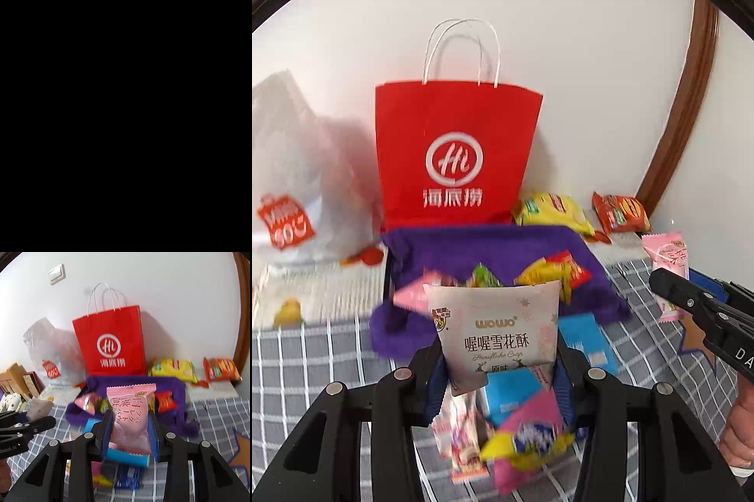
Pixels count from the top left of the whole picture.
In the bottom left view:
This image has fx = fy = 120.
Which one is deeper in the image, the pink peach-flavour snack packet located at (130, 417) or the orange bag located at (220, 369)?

orange bag

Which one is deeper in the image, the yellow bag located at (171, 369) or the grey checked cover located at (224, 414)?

yellow bag

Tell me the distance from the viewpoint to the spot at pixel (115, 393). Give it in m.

0.128

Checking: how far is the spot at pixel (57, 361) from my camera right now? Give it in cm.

40.5

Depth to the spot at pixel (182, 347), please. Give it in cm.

44.6

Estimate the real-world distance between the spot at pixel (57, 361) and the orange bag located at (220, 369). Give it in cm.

65.6

